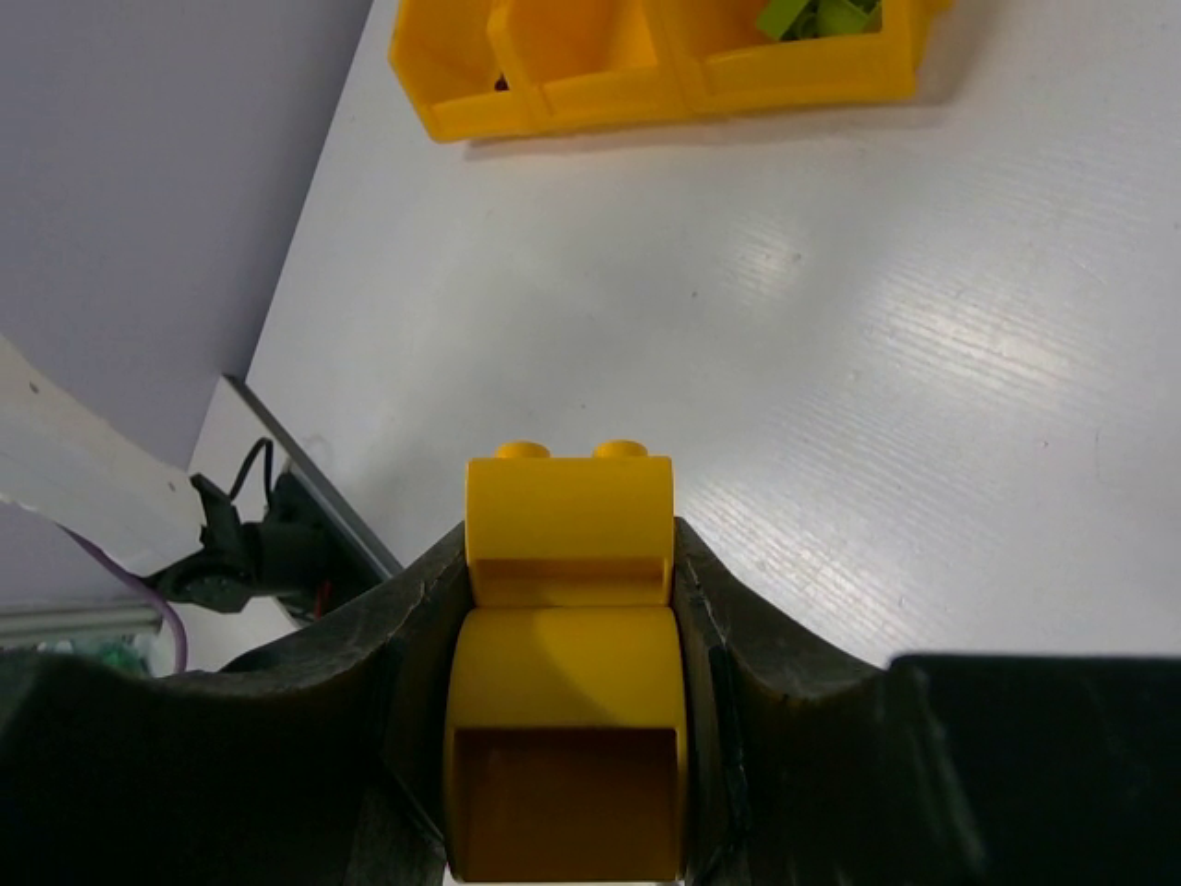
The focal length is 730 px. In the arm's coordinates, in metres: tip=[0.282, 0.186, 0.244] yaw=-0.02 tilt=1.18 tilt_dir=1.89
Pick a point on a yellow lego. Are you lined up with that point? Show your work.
Yellow lego: at (563, 556)
Going straight down, the gripper lands at: (922, 554)
Offset right in the image ≈ 0.024 m, after correcting for the viewing angle (in raw pixels, the point is left of the landing spot)
Offset up in the image ≈ -0.007 m
Image right, in the arm's axes = (cos(yaw), sin(yaw)) = (cos(-0.02), sin(-0.02)) = (1.000, -0.020)
Image up, in the arm's axes = (-sin(yaw), cos(yaw)) = (0.020, 1.000)
Move = offset right × image right + offset up × image up = 0.024 × (1.000, -0.020) + (-0.007) × (0.020, 1.000) = (0.024, -0.007) m
New position = tip + move = (0.282, 0.186) + (0.024, -0.007) = (0.306, 0.179) m
Length of the move = √(0.024² + (-0.007)²) = 0.025 m
Lined up (within 0.02 m)? 0.025 ≥ 0.02, so no
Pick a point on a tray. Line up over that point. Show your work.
Tray: at (556, 83)
Going straight down, the gripper lands at: (922, 554)
Offset right in the image ≈ -0.175 m
Offset up in the image ≈ 0.284 m
Image right, in the arm's axes = (cos(yaw), sin(yaw)) = (cos(-0.02), sin(-0.02)) = (1.000, -0.020)
Image up, in the arm's axes = (-sin(yaw), cos(yaw)) = (0.020, 1.000)
Move = offset right × image right + offset up × image up = -0.175 × (1.000, -0.020) + 0.284 × (0.020, 1.000) = (-0.169, 0.287) m
New position = tip + move = (0.282, 0.186) + (-0.169, 0.287) = (0.113, 0.473) m
Length of the move = √((-0.169)² + 0.287²) = 0.333 m
Lined up to begin with (within 0.02 m)? 0.333 ≥ 0.02, so no
